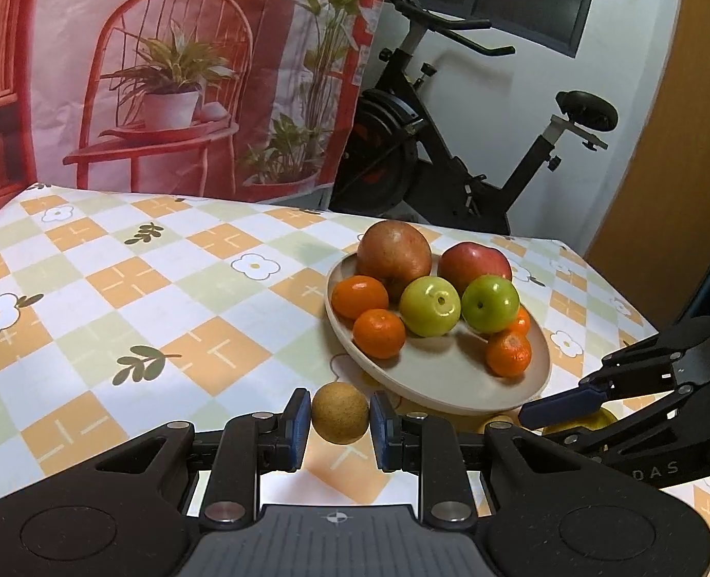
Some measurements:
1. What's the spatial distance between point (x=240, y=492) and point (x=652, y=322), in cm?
104.6 cm
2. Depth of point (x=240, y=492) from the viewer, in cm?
6.5 cm
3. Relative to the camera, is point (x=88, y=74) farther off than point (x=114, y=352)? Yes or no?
yes
